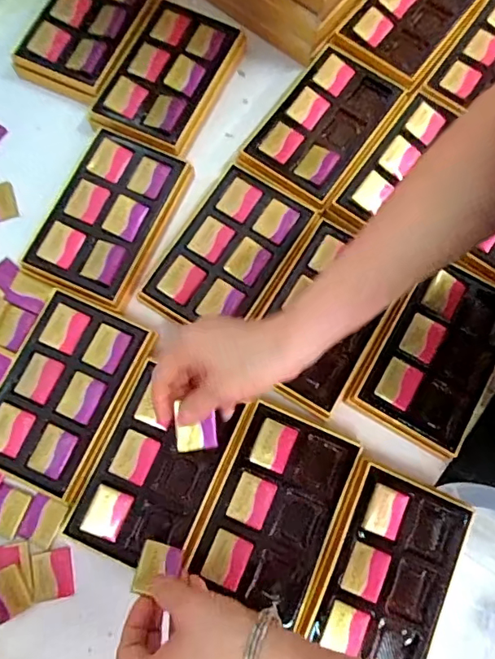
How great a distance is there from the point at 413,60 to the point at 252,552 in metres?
0.530

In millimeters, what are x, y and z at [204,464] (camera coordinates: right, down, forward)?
(-37, 118, 445)

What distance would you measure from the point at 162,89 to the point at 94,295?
234 mm

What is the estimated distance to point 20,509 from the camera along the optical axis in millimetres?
453

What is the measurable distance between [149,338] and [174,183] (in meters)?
0.160

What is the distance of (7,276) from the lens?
0.507m

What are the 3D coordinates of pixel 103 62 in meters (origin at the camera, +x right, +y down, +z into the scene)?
(-0.152, -0.283, 0.541)

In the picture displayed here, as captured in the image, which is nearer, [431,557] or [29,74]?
[431,557]

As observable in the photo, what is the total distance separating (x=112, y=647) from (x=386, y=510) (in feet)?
0.854

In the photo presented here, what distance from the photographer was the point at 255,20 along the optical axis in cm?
57.7

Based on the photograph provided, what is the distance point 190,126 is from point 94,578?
44.1cm

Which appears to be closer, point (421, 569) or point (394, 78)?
point (421, 569)

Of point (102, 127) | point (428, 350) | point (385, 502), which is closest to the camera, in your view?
point (385, 502)

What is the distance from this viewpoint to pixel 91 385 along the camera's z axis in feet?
1.492

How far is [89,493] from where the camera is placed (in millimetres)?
431

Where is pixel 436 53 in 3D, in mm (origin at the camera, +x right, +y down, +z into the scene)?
(206, -300, 554)

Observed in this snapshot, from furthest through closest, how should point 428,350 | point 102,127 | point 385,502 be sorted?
point 102,127 → point 428,350 → point 385,502

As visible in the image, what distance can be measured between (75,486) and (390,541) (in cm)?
26.9

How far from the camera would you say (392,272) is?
1.115 ft

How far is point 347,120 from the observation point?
1.742 feet

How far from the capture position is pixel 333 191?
50.8 cm

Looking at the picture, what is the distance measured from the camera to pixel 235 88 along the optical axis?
22.39 inches
